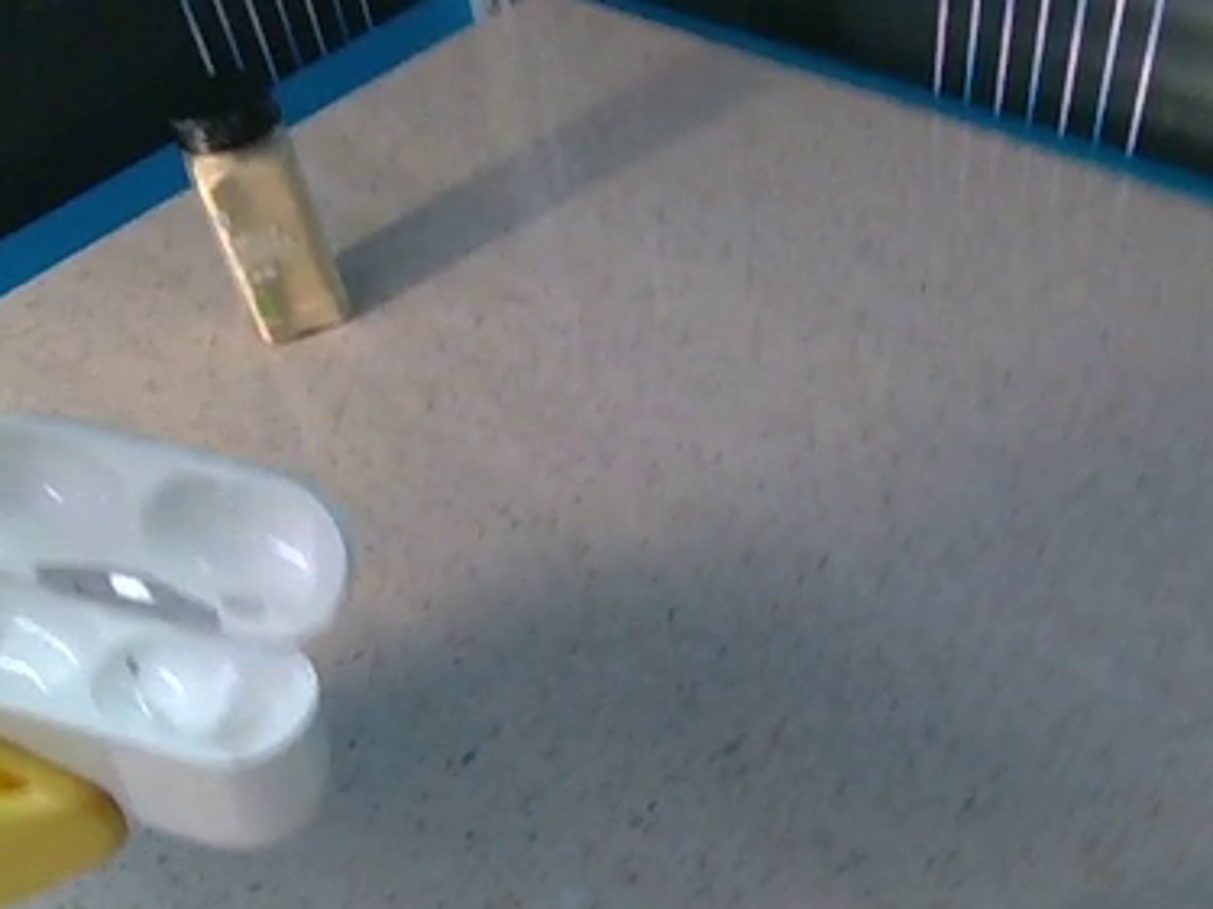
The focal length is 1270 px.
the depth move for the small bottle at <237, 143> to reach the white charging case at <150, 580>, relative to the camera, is closer
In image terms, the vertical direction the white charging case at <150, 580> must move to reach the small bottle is up.
